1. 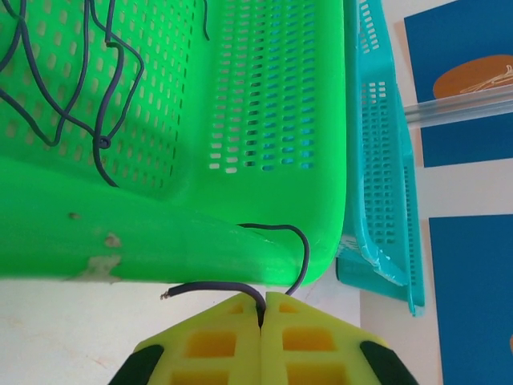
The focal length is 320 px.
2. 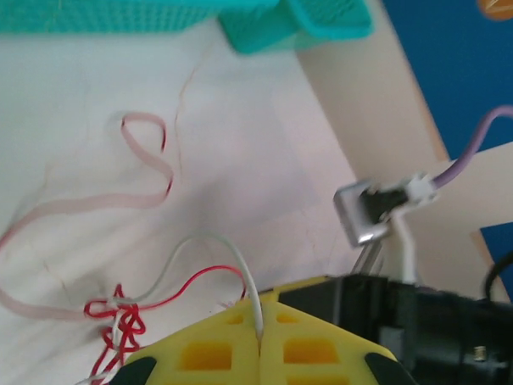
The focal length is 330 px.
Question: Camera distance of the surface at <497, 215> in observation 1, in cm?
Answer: 58.6 centimeters

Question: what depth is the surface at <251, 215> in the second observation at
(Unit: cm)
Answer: 33.9 centimeters

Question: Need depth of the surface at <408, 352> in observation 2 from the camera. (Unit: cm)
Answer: 16.4 centimeters

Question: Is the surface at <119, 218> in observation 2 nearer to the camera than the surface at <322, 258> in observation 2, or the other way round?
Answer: the surface at <119, 218> in observation 2

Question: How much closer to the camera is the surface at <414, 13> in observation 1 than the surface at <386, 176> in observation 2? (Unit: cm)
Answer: 12.0 centimeters

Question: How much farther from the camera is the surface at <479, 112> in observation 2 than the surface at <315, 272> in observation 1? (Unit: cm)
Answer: 34.4 centimeters

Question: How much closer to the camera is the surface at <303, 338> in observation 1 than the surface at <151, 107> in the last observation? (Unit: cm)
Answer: 21.5 centimeters

